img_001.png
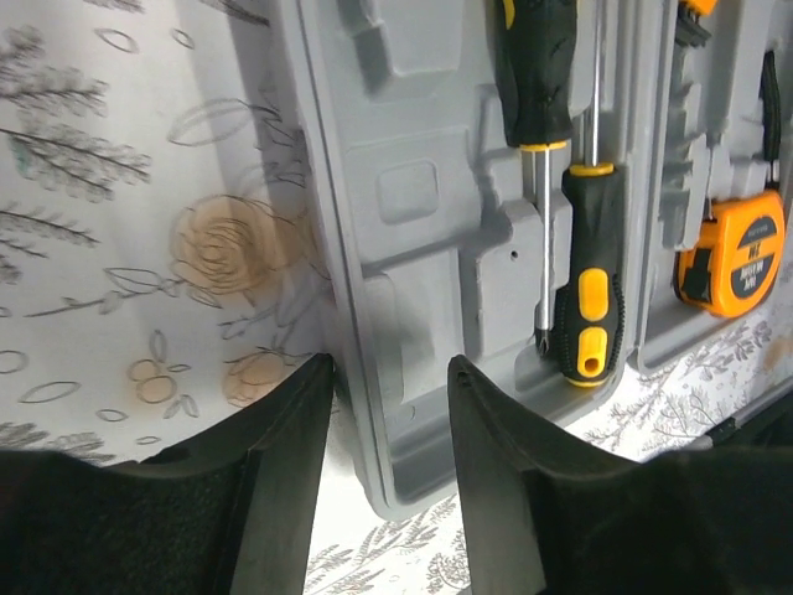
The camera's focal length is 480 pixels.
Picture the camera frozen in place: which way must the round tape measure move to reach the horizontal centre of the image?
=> left
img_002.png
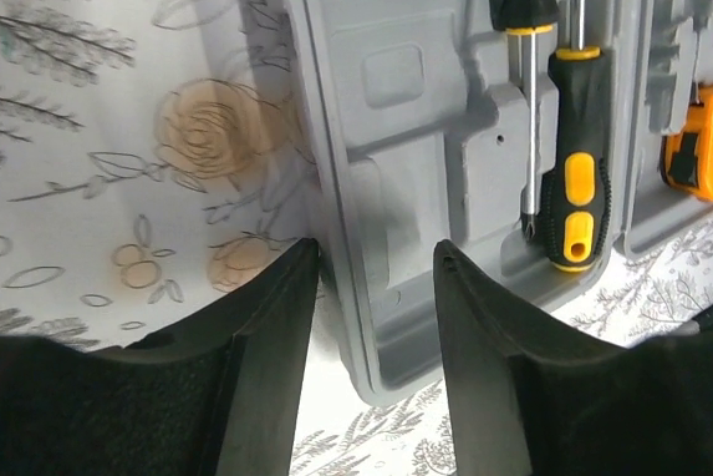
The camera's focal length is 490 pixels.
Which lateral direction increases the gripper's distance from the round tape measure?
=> left
